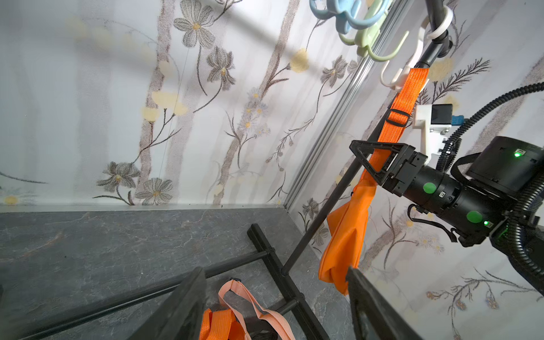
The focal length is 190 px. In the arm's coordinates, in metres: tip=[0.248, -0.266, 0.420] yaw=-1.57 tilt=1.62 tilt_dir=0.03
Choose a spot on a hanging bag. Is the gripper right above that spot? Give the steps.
Hanging bag: at (344, 235)
Where the gripper would land: below the image
Gap right in the image ~ 0.172 m
Gap up in the image ~ 0.193 m
Image right, in the arm's axes = (cos(yaw), sin(yaw)) = (cos(-1.57), sin(-1.57)) = (0.001, -1.000)
Image up, in the arm's axes = (-sin(yaw), cos(yaw)) = (1.000, 0.001)
Move = gap right * image right + gap up * image up = 0.172 * (0.001, -1.000) + 0.193 * (1.000, 0.001) = (0.193, -0.172) m
Goal = tip + move = (0.248, -0.266) + (0.193, -0.172) = (0.441, -0.438) m
Length of the move = sqrt(0.193**2 + (-0.172)**2) = 0.259 m
Lined up (within 0.02 m)? 0.259 >= 0.02, so no
